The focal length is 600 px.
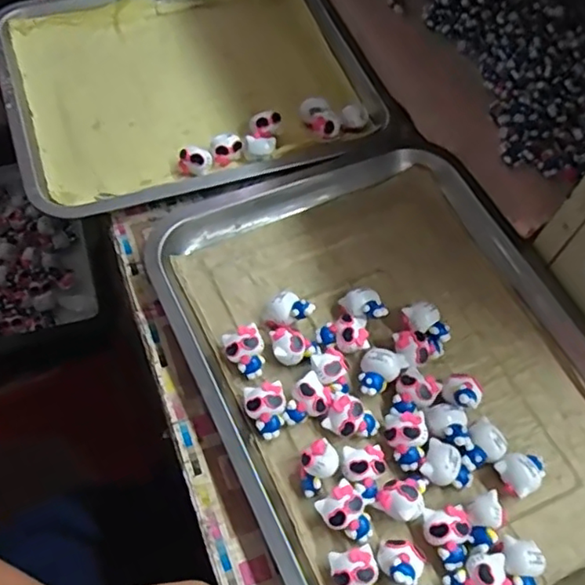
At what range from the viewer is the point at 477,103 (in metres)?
0.540

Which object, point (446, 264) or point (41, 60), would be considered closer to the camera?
point (446, 264)

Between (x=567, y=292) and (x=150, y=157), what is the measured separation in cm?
33.2

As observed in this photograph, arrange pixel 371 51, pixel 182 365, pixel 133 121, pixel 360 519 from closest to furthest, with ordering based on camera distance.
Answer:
pixel 360 519
pixel 182 365
pixel 133 121
pixel 371 51

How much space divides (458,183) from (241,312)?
0.662 ft

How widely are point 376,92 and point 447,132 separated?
0.077 metres

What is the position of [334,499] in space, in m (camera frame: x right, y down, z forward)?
(0.024, 0.120, 0.342)

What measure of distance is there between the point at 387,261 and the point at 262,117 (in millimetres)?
157

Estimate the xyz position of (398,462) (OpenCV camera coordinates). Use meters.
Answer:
(0.066, 0.106, 0.370)

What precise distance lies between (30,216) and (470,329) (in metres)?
0.552

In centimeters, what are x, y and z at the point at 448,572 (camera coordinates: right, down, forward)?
(8.9, 15.9, 33.7)

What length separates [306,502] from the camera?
1.176 ft

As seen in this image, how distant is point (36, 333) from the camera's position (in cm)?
57.4

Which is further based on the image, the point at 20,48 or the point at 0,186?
the point at 0,186

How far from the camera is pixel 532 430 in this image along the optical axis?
40.1 cm

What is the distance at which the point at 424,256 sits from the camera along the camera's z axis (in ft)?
1.536

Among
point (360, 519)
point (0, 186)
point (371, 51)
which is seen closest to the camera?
point (360, 519)

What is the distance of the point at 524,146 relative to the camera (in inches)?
20.43

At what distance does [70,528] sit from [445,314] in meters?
0.335

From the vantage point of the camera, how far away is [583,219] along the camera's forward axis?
0.413m

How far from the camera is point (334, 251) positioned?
1.518ft

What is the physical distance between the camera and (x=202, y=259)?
447mm

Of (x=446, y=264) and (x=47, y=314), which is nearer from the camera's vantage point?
(x=446, y=264)
